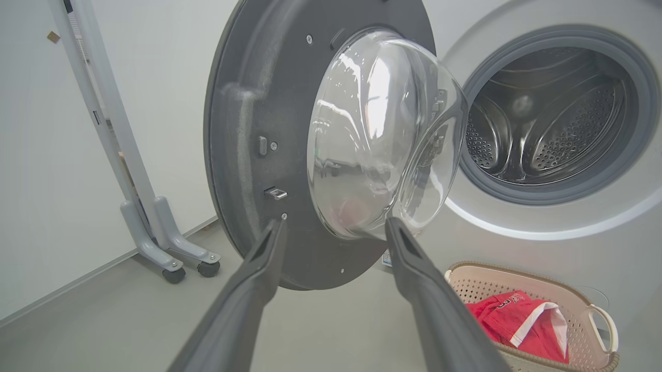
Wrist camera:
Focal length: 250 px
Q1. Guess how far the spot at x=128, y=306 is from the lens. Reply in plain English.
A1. The camera sees the spot at x=128, y=306 at a depth of 58.0 centimeters.

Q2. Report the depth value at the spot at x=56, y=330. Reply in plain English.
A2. The depth of the spot at x=56, y=330 is 50.7 centimeters.

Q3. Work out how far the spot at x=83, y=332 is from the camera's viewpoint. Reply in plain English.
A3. Looking through the camera, the spot at x=83, y=332 is about 51.1 centimeters away.

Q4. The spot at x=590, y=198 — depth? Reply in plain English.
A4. The spot at x=590, y=198 is at a depth of 46.3 centimeters.

